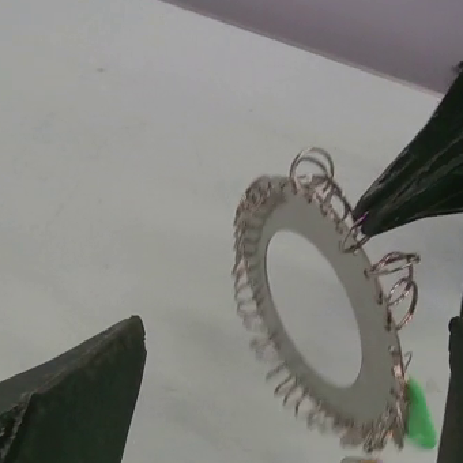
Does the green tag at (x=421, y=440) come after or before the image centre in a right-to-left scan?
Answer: before
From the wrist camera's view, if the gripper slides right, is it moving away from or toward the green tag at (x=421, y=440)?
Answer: toward
